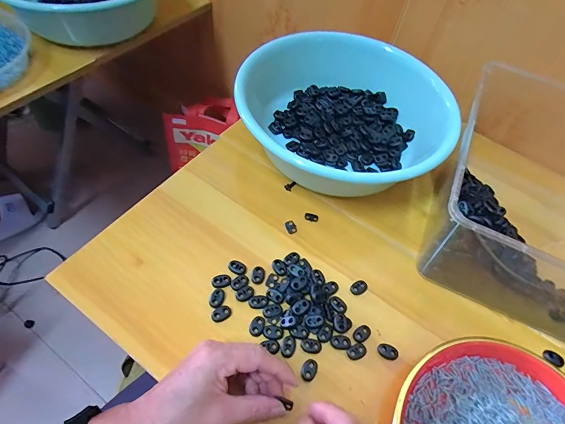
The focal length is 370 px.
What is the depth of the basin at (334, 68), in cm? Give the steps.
Edge pixels: (238, 114), (460, 114)
Physical size ≈ 32.6 cm
Size in the image = 460 − 238 = 222 px
Depth = focal length × physical size ÷ size in the image = 370 × 32.6 ÷ 222 = 54.3 cm
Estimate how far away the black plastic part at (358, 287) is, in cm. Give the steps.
Edge pixels: (351, 293), (365, 282)
Physical size ≈ 2.1 cm
Size in the image = √((365 − 351)² + (293 − 282)²) = 18 px
Depth = focal length × physical size ÷ size in the image = 370 × 2.1 ÷ 18 = 43.2 cm
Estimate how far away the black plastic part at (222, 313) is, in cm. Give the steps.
Edge pixels: (211, 314), (231, 314)
Physical size ≈ 2.3 cm
Size in the image = 231 − 211 = 20 px
Depth = focal length × physical size ÷ size in the image = 370 × 2.3 ÷ 20 = 42.5 cm
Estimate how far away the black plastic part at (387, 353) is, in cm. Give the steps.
Edge pixels: (378, 346), (397, 357)
Physical size ≈ 2.5 cm
Size in the image = √((397 − 378)² + (357 − 346)²) = 22 px
Depth = focal length × physical size ÷ size in the image = 370 × 2.5 ÷ 22 = 42.0 cm
